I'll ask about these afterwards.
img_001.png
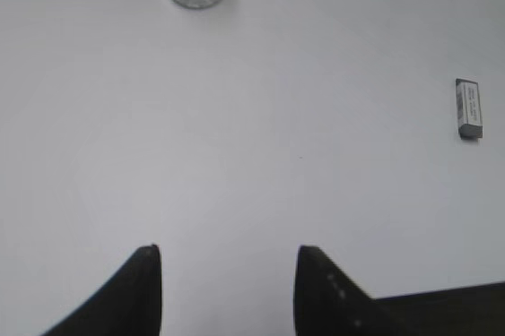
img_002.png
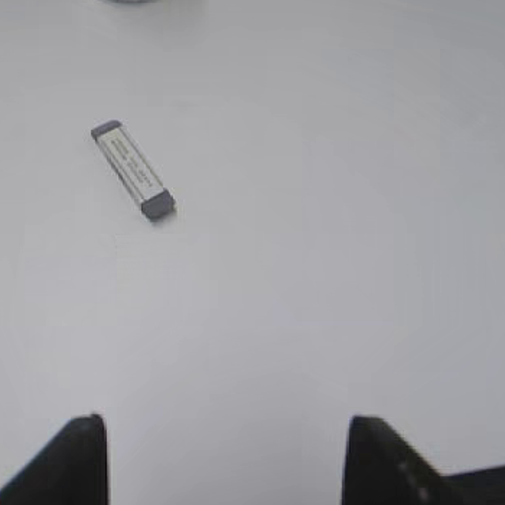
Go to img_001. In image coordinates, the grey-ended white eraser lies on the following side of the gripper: right.
